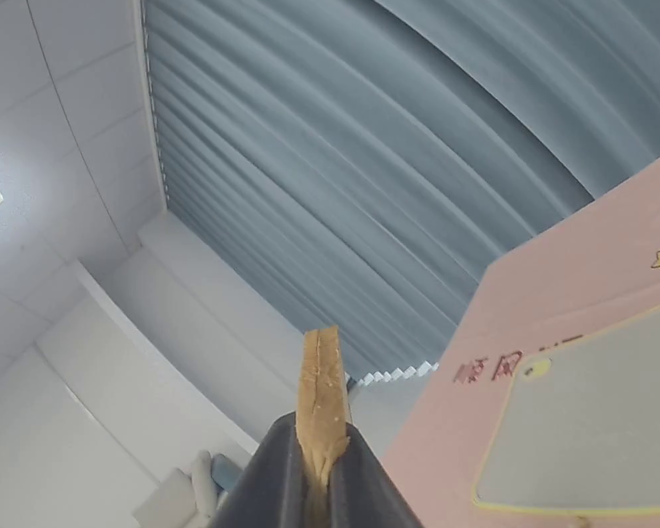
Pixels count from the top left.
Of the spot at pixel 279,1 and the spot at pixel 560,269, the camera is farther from the spot at pixel 279,1.
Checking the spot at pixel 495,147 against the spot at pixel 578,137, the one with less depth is the spot at pixel 578,137.
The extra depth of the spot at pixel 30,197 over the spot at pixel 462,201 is 597 millimeters.
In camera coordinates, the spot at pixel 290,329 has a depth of 3566 millimeters.
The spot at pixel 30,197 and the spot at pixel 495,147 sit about 2743 millimeters from each other.
